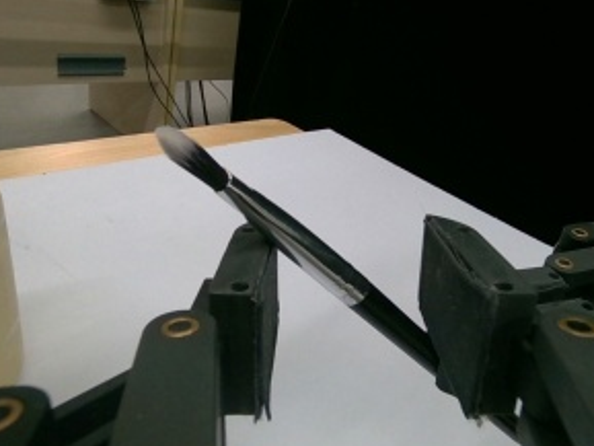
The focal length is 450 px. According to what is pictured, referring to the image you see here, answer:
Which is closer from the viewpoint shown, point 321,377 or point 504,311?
point 504,311

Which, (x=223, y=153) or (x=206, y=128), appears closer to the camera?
(x=223, y=153)

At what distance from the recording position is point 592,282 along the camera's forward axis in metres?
0.130

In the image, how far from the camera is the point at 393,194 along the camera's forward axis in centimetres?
52.5

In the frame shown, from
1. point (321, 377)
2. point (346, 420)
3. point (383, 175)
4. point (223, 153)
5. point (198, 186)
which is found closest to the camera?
point (346, 420)

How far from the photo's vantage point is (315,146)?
0.603 metres

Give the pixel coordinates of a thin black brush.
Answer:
(290, 237)

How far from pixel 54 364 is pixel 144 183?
0.213 metres

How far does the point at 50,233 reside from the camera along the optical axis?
329mm

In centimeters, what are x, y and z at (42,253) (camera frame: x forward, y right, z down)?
(30.7, -17.5, 2.1)

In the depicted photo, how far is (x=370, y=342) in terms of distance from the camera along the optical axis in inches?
12.04

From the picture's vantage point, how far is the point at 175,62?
163.8 centimetres

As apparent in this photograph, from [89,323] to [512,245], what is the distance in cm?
42.2

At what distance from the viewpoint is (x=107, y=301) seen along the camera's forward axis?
0.285m

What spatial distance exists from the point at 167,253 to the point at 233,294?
28.1 cm

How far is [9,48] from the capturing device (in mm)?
1255

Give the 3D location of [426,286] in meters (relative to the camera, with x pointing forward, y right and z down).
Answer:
(0.104, 0.031, 0.015)

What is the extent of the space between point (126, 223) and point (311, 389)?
20.1cm
